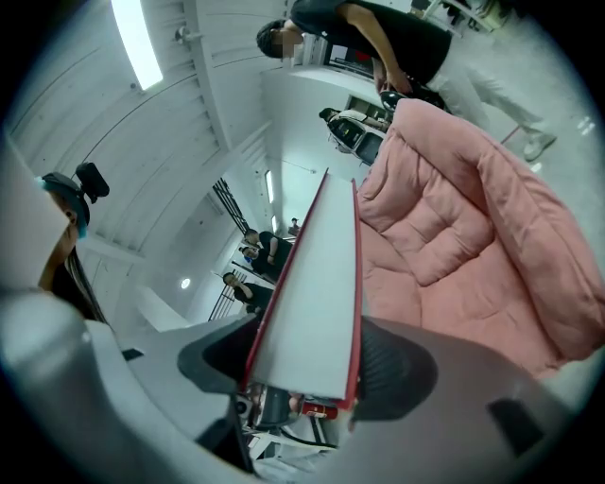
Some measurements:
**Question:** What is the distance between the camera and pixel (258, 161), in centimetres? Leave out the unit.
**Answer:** 298.7

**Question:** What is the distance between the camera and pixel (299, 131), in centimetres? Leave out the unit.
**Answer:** 233.7

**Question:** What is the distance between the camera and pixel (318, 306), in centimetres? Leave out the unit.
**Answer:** 8.4

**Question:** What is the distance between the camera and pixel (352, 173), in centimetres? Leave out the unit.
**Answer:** 269.8

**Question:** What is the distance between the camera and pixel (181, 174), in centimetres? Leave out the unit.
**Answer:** 148.0

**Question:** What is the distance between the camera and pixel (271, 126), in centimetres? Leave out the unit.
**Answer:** 239.9

